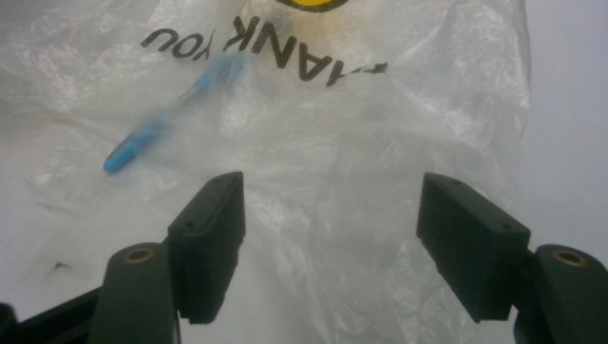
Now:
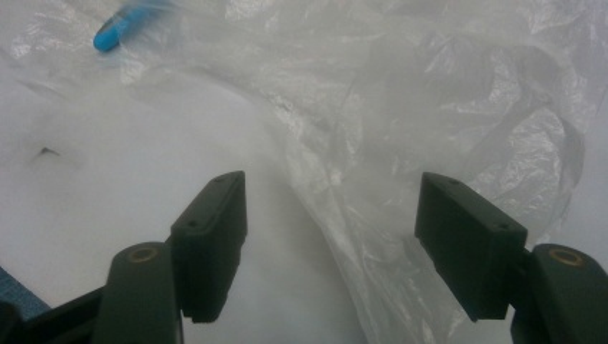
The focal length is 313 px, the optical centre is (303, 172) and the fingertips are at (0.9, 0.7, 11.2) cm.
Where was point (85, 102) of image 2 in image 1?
[95, 218]
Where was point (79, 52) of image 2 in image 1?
[91, 175]
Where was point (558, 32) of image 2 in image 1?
[478, 131]
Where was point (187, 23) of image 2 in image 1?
[189, 140]
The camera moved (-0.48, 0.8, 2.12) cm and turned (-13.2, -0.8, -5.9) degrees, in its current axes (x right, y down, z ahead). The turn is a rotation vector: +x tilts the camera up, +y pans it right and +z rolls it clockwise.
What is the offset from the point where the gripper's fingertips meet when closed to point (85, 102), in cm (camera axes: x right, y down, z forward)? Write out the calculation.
In image 1: (95, 218)
Lens distortion: small
With the camera's turn undone = (95, 218) rotated by (13.2, 0.8, 5.9) degrees = (101, 124)
Disparity in y = 124 − 102 = 22 px
Pixels from centre = 124 − 172 = -48 px
Depth = (focal length × move down − pixels from centre × move ahead) / disparity = (313 × 0.8 − (-48) × 2.12) / 22 = (250.4 − (-101.76)) / 22 = 352.16 / 22 = 16.0 cm
Right of the camera ≈ -11.3 cm
Down from the camera ≈ -3.6 cm
From the fingertips = (right, down, depth) − fingertips = (-11.3, -3.6, 16.0) − (0.9, 0.7, 11.2) = (-12.2, -4.3, 4.8) cm
Between the fingers? no
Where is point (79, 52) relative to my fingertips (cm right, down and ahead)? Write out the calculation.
In image 1: (91, 175)
Lens distortion: small
With the camera's turn undone = (91, 175) rotated by (13.2, 0.8, 5.9) degrees = (95, 80)
Disparity in y = 80 − 52 = 28 px
Pixels from centre = 80 − 172 = -92 px
Depth = (focal length × move down − pixels from centre × move ahead) / disparity = (313 × 0.8 − (-92) × 2.12) / 28 = (250.4 − (-195.04)) / 28 = 445.44 / 28 = 15.9 cm
Right of the camera ≈ -11.5 cm
Down from the camera ≈ -6.2 cm
From the fingertips = (right, down, depth) − fingertips = (-11.5, -6.2, 15.9) − (0.9, 0.7, 11.2) = (-12.4, -6.9, 4.7) cm
Between the fingers? no
